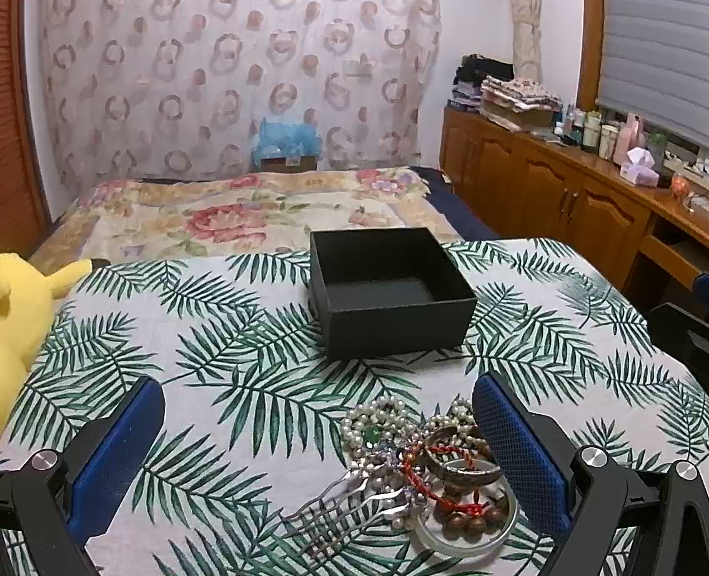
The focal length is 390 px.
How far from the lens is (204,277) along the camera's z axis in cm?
40.5

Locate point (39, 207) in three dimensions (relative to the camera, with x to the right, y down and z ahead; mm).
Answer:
(-1080, -270, 977)

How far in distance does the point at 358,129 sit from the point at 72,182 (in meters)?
1.760

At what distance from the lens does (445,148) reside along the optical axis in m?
2.281

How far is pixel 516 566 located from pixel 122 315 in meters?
0.406

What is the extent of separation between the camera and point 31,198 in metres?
0.922

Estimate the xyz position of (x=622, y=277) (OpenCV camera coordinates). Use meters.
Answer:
(0.987, -0.024, 1.161)

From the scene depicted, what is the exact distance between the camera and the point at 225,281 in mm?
401

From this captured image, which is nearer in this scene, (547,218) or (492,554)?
(492,554)

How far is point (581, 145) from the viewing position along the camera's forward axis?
154.7cm

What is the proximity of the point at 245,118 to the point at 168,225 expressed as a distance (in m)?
1.084

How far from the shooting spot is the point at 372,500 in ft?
0.733

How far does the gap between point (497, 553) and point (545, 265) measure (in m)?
0.387

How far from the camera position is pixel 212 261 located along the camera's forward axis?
1.415ft

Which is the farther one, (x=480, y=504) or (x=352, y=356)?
(x=352, y=356)

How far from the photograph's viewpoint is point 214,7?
59.72 inches

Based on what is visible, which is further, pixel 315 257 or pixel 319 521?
pixel 315 257
